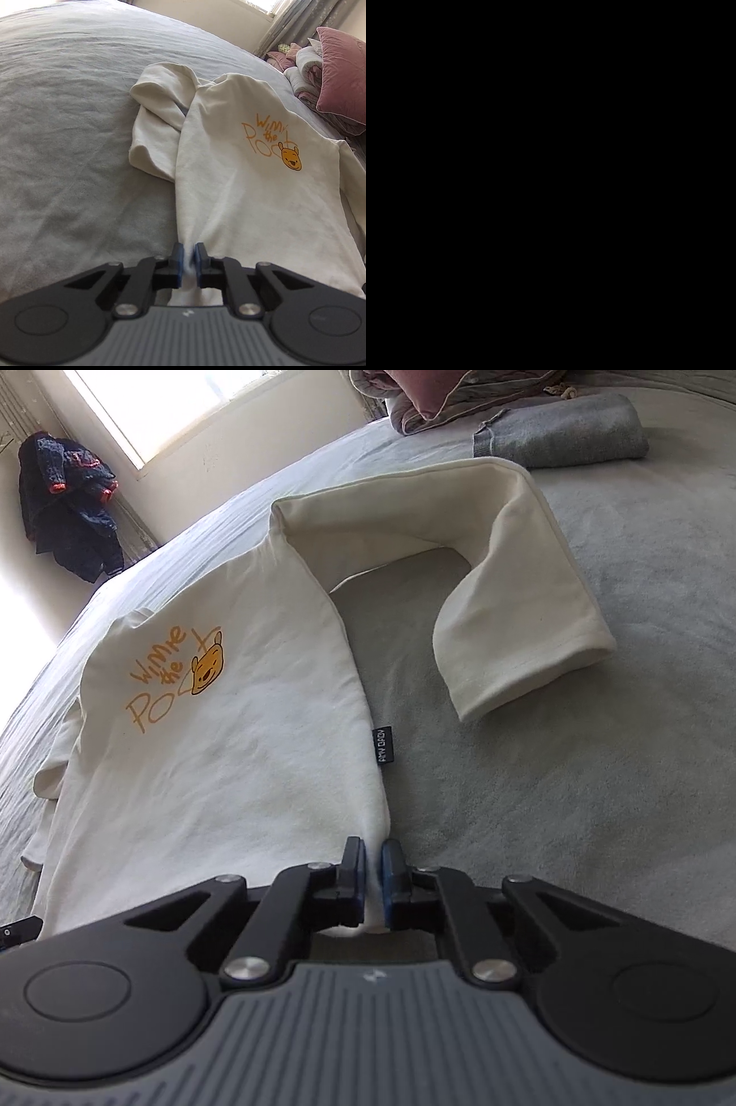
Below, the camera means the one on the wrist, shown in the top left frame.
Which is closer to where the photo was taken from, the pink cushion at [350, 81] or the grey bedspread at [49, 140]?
Should be the grey bedspread.
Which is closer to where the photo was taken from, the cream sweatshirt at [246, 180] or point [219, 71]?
Should be the cream sweatshirt at [246, 180].
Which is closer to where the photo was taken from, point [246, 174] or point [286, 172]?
Should be point [246, 174].
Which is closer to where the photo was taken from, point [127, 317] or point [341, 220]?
Should be point [127, 317].
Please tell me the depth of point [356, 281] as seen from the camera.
It's about 20.9 cm away.
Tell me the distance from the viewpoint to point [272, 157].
Close to 29.7 cm.
